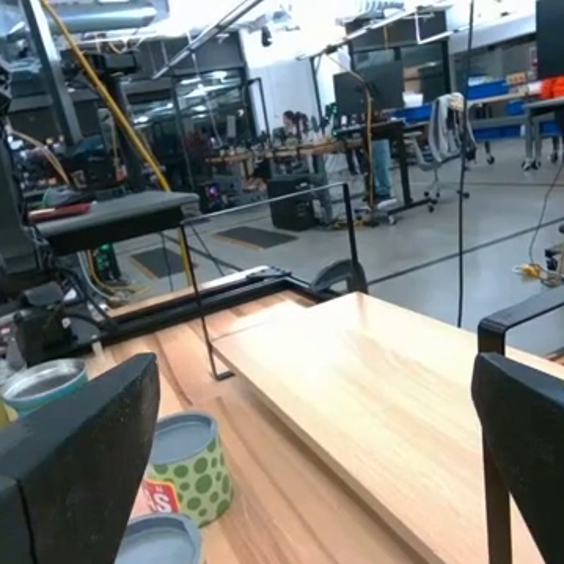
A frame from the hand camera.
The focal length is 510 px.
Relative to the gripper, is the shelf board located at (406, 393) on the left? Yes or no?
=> no
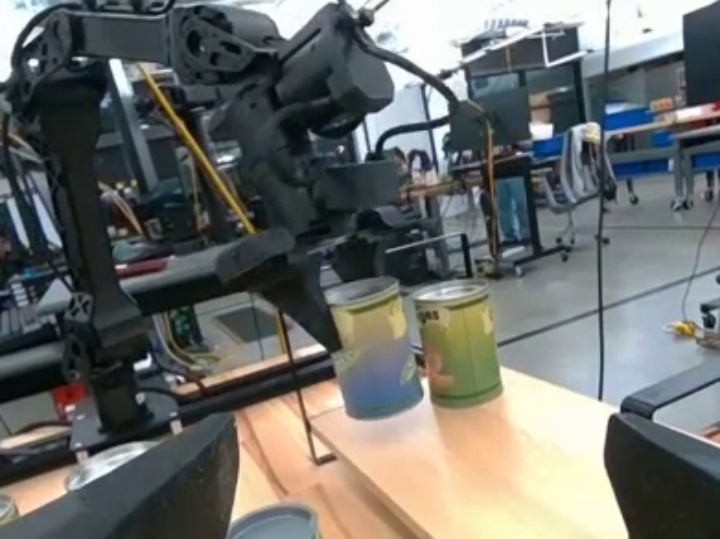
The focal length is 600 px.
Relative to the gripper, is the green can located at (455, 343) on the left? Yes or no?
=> no
